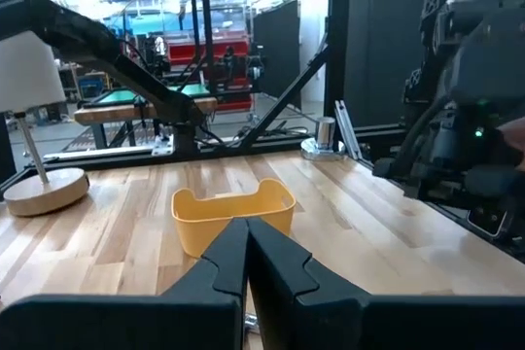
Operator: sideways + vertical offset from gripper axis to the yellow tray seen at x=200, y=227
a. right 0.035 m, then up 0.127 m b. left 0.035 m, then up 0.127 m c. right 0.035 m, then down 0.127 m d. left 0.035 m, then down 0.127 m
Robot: d
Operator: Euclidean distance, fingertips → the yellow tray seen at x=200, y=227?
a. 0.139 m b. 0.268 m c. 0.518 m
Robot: b
